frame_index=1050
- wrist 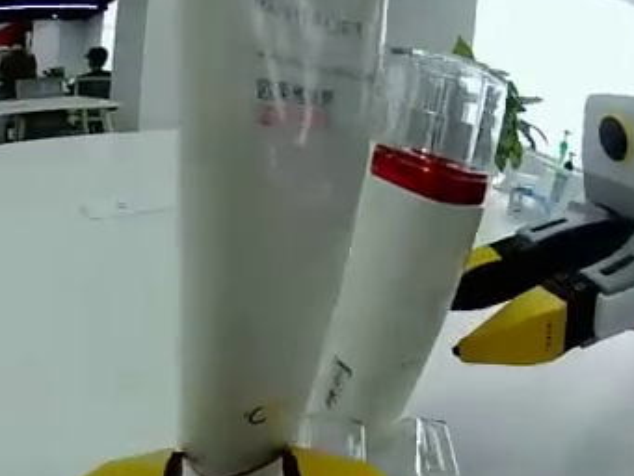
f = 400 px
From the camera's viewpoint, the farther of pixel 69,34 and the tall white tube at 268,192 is pixel 69,34.
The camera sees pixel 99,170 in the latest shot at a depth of fifty-two centimetres.
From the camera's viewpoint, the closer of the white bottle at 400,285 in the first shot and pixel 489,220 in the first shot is the white bottle at 400,285 in the first shot.
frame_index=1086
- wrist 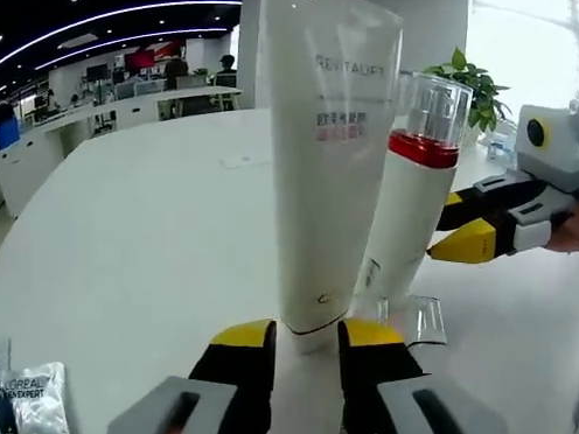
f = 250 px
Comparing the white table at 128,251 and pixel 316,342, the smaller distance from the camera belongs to pixel 316,342.
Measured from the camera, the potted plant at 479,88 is sixty-one centimetres away.
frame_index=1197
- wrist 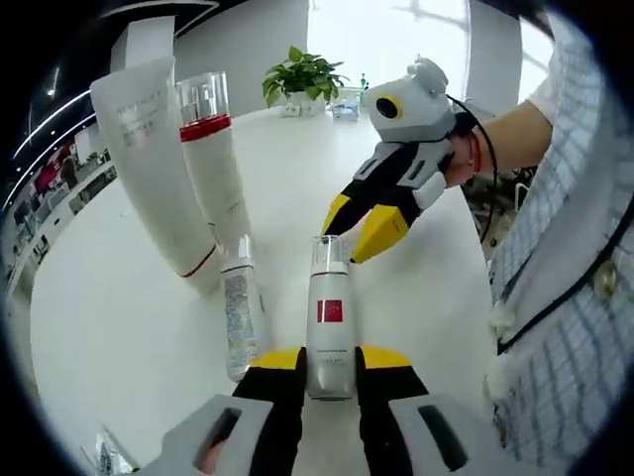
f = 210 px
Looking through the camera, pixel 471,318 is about fourteen centimetres away.
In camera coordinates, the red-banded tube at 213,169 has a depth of fifteen centimetres.
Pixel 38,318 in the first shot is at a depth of nineteen centimetres.
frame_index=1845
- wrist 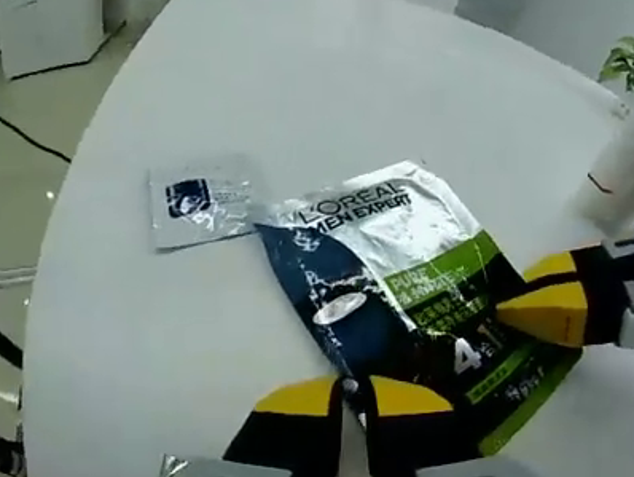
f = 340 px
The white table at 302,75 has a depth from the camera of twenty-nine centimetres.
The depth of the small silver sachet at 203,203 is seventeen centimetres.
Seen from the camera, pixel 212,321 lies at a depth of thirteen centimetres.
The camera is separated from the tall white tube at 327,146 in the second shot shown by eight centimetres.
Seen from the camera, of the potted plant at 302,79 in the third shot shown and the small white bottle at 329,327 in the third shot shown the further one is the potted plant.
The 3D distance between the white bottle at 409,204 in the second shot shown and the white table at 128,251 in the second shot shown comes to twenty-six centimetres.
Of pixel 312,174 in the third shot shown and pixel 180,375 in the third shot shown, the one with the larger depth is pixel 312,174 in the third shot shown.
